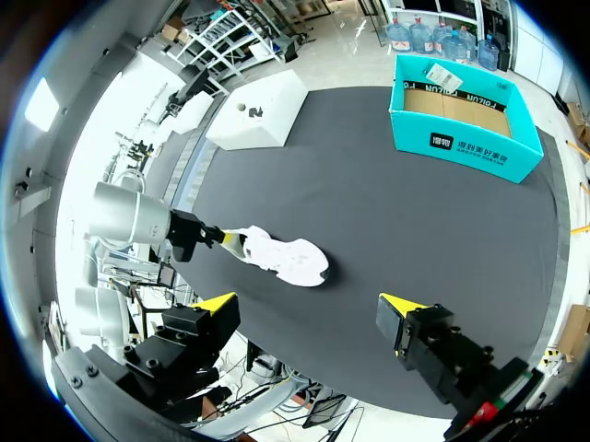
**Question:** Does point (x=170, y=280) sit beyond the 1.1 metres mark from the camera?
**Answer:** Yes.

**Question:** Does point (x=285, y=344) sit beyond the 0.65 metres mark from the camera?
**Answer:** No.

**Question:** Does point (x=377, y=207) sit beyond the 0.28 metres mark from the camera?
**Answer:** Yes.

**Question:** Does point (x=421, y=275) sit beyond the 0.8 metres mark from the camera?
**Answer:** No.

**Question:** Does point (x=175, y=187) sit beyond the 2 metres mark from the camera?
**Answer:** No.

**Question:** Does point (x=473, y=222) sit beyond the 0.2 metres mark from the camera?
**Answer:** Yes.

